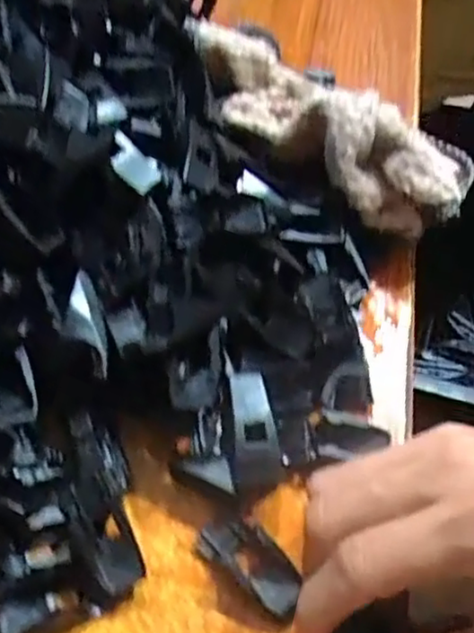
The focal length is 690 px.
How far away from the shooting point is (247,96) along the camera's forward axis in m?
0.346

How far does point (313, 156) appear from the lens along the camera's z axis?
12.83 inches

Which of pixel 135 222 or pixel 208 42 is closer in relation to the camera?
pixel 135 222

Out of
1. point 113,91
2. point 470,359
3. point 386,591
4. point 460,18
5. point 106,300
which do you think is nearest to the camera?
point 386,591

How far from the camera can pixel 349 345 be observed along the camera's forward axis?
0.884ft

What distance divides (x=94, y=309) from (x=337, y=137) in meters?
0.131

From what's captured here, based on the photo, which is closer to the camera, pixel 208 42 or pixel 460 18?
pixel 208 42

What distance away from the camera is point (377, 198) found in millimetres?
308

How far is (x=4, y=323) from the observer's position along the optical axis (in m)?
0.260

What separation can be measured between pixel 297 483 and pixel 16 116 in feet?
0.572

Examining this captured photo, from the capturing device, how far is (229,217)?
0.276 metres

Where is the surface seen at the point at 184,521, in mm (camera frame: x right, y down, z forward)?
(-19, 76, 251)

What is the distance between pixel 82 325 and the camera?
0.812ft

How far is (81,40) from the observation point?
12.44 inches

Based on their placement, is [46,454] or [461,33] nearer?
[46,454]

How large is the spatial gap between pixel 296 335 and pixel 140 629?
121 millimetres

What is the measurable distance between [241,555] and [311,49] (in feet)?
1.047

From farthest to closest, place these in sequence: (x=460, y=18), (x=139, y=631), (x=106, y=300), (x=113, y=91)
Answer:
(x=460, y=18) > (x=113, y=91) > (x=106, y=300) > (x=139, y=631)

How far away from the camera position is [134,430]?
271 mm

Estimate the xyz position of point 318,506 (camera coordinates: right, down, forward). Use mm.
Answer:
(25, 58, 206)

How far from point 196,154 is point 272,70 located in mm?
82

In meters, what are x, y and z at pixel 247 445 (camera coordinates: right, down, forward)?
(0.004, 0.045, 0.241)

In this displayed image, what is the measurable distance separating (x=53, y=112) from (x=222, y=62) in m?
0.103
